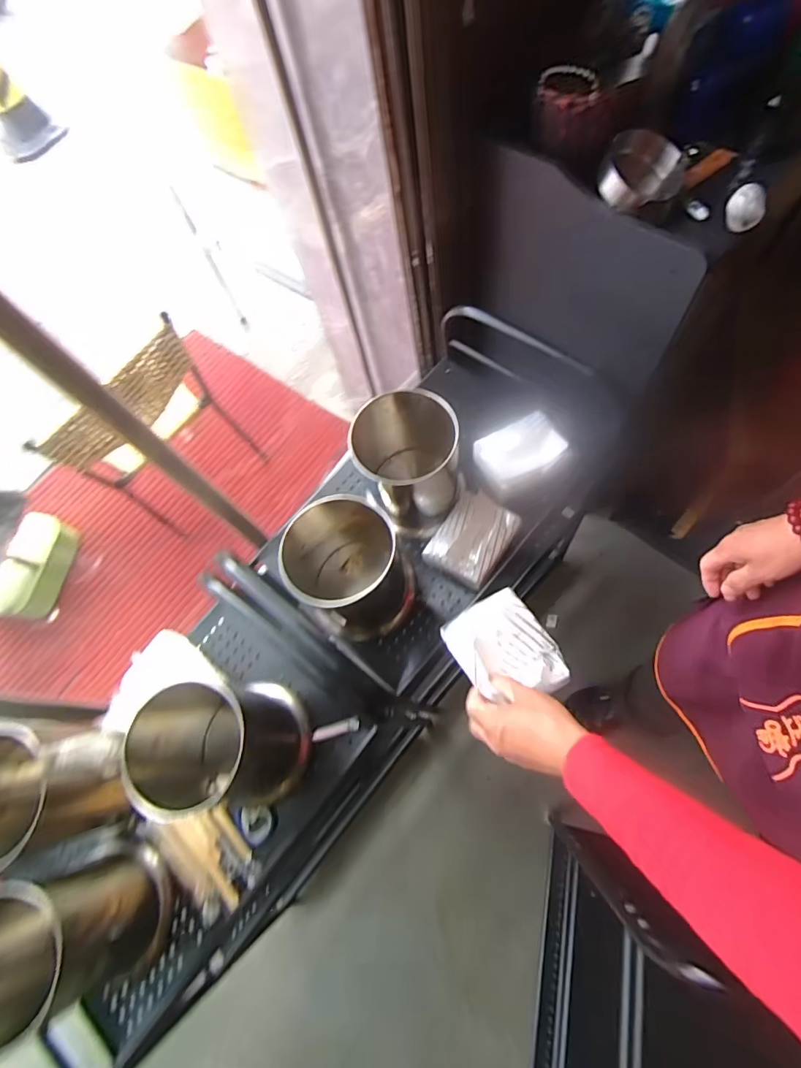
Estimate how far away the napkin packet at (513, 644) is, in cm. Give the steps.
Edges: (485, 598), (550, 694)
Real size ≈ 11.9 cm
Size in pixels = √((550 - 485)² + (694 - 598)²) = 116 px
Focal length ≈ 490 px
Distance = focal length · real size / size in pixels = 490 · 11.9 / 116 = 50.3 cm
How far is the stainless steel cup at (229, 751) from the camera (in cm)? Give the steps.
Edges: (122, 751), (311, 751)
Real size ≈ 22.0 cm
Size in pixels = 311 - 122 = 189 px
Distance = focal length · real size / size in pixels = 490 · 22.0 / 189 = 57.0 cm
